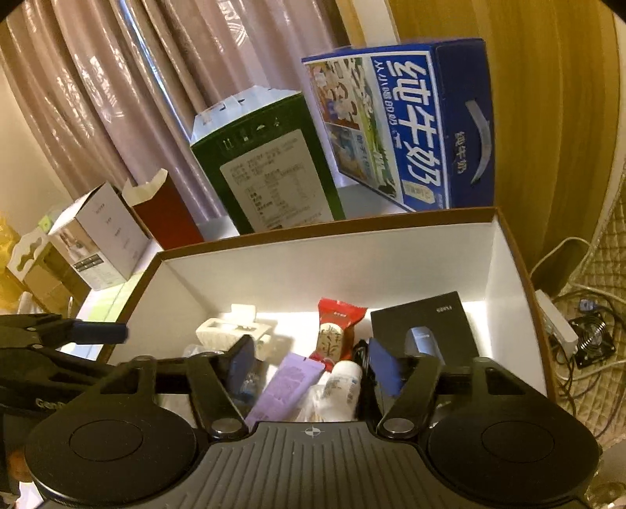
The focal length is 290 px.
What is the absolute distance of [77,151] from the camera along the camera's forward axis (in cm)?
117.6

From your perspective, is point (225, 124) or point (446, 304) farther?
point (225, 124)

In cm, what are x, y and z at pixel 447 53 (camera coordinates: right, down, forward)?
(11.8, -19.0, 18.5)

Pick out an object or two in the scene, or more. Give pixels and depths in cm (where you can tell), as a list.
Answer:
- black device box (426,325): 21.7 cm
- white pill bottle (342,384): 20.8 cm
- white hair clip (231,333)
- dark red open carton (164,211): 41.3 cm
- power strip (555,325): 40.4 cm
- blue milk carton (398,125): 28.8 cm

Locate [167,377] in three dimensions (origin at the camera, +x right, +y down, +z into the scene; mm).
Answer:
(-44, 33, 76)

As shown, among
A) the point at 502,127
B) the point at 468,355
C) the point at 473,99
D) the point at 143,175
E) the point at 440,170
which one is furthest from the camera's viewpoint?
the point at 143,175

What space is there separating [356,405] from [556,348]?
47.8cm

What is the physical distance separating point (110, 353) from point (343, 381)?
21.9 centimetres

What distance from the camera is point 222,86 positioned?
1.023 meters

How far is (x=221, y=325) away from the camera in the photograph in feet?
0.984

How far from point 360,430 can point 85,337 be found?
21.8 cm

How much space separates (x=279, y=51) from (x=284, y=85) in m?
0.154

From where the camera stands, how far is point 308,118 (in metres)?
0.273

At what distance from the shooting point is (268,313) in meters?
0.337

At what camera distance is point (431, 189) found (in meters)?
0.306

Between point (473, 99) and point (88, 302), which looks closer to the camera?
point (473, 99)

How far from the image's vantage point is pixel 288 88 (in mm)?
1040

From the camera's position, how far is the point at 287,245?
0.251 metres
